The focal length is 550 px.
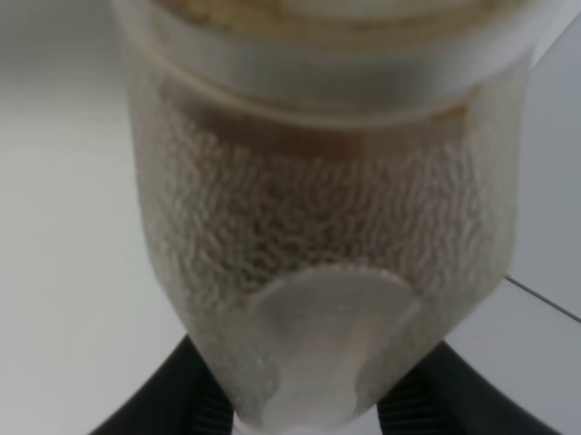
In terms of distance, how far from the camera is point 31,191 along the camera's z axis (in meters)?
0.209

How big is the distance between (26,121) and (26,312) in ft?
0.281

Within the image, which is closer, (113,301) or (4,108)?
(4,108)

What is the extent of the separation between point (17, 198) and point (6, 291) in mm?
42

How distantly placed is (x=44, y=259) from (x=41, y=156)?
0.153 ft

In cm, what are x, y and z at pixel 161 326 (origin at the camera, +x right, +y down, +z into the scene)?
(-7.2, 6.0, 30.3)

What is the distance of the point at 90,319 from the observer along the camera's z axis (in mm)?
263

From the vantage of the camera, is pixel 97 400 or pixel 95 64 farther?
pixel 97 400

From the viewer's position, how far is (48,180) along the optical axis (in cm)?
21.2

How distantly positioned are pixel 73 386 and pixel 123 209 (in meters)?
0.100

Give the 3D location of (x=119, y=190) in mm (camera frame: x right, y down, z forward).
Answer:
(-74, -12, 239)

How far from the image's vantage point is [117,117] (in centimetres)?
22.1

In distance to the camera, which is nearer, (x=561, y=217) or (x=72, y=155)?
(x=72, y=155)

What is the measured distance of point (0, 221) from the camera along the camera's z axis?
0.206 m

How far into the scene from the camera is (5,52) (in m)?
0.180

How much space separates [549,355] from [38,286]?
29.0 centimetres

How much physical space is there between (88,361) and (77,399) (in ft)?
0.082

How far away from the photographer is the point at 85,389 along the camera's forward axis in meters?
0.285

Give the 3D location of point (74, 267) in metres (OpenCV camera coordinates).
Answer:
(-0.094, 0.022, 0.241)

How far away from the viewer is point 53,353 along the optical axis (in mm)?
257

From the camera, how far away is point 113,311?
0.892 feet
